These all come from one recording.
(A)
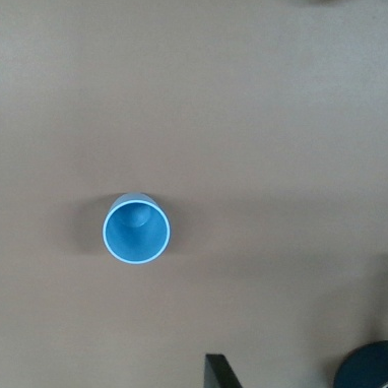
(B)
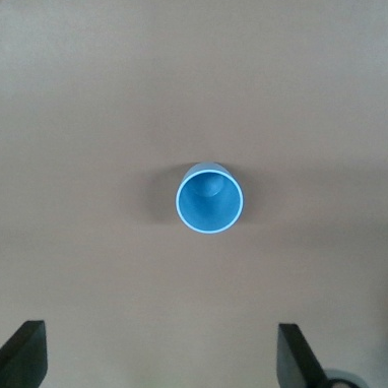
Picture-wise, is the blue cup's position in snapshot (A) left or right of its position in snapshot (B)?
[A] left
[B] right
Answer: A
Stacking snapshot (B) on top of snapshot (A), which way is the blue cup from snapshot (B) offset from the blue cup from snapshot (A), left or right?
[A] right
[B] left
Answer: A
